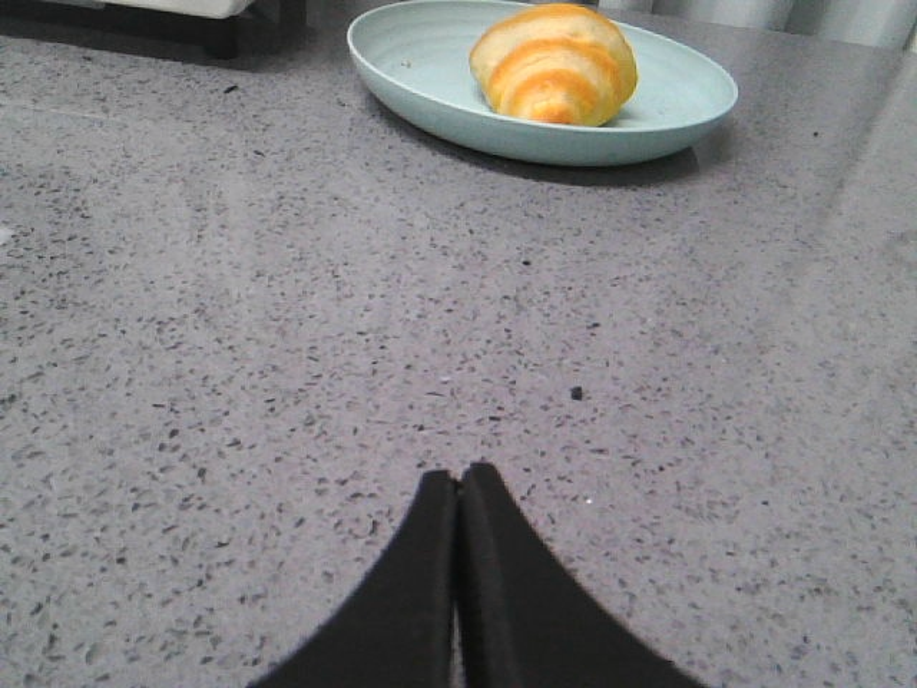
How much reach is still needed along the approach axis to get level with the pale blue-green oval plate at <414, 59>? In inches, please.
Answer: 13 inches along the approach axis.
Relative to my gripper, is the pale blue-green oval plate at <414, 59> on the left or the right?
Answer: For the pale blue-green oval plate at <414, 59>, it's left.
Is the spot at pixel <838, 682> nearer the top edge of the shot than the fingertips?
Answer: No.
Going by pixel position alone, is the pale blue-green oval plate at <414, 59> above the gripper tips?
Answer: Yes.
